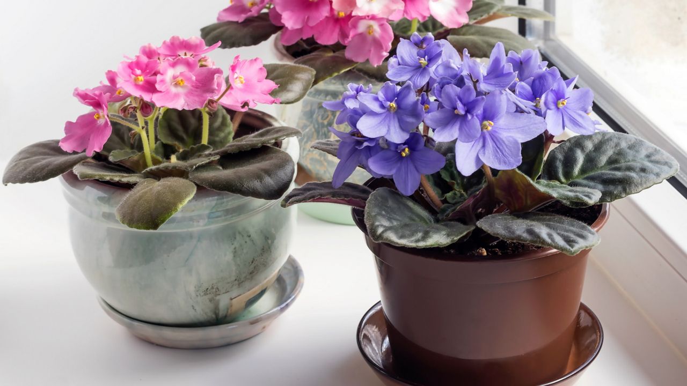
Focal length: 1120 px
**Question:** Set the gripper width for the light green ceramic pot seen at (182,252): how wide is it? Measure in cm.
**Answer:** roughly 14 cm

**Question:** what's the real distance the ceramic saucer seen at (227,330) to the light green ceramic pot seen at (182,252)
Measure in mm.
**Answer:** They're about 68 mm apart.

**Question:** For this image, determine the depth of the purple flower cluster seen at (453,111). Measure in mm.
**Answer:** The depth is 580 mm.

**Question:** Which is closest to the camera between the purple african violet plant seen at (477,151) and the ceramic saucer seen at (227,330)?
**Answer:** The purple african violet plant, by the look of it.

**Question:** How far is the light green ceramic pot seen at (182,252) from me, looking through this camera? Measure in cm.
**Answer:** It's roughly 68 cm from the lens.

